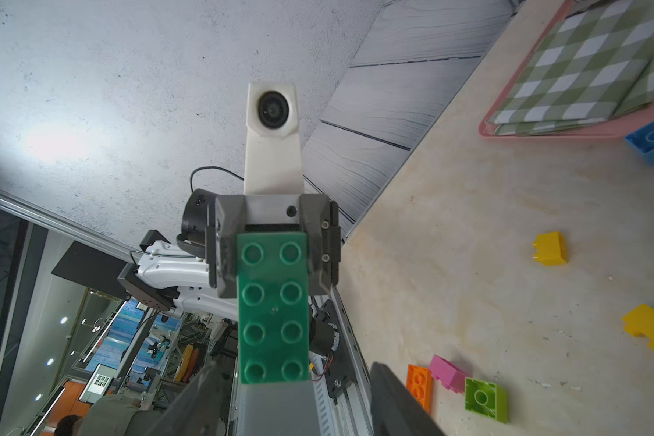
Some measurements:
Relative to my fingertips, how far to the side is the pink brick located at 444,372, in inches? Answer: 7.0 in to the right.
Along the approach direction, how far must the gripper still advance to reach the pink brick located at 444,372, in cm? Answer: About 13.5 cm.
